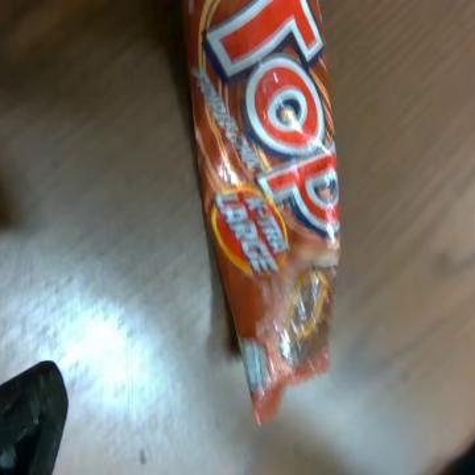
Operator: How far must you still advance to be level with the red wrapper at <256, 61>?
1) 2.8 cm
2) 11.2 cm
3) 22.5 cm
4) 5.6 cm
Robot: 4
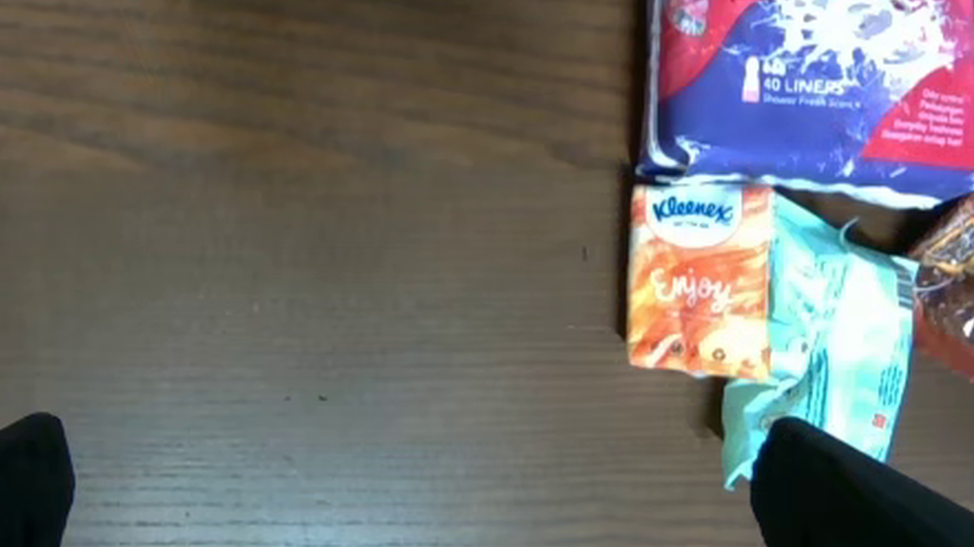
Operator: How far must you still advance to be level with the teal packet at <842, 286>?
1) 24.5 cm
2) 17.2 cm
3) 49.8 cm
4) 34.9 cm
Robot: 2
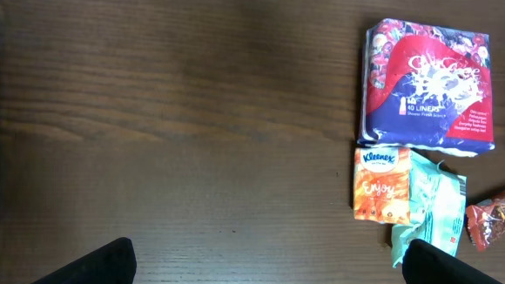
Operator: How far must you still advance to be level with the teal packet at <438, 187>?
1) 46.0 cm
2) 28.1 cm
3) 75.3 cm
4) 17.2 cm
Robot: 4
